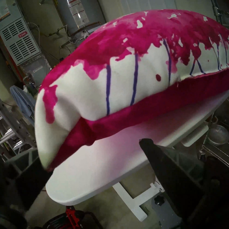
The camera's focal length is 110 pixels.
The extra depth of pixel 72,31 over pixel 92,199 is 0.697 m.
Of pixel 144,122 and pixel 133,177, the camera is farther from pixel 133,177.
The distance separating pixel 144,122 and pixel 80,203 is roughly 0.922 m.
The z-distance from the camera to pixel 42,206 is 0.747 m.
